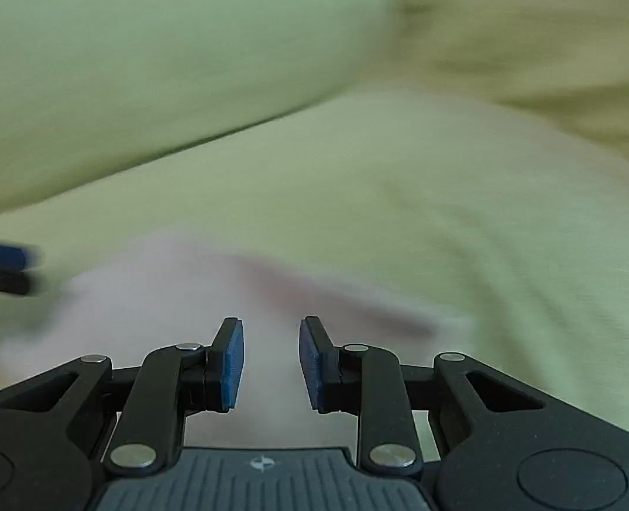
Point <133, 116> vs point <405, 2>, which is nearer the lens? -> Point <133, 116> is the nearer one.
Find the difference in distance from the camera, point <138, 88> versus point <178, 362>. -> Point <138, 88> sits 16 inches further back.
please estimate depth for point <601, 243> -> Depth: 10 inches.
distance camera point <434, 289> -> It's about 10 inches away.
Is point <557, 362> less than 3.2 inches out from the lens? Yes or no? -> no
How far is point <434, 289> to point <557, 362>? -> roughly 3 inches
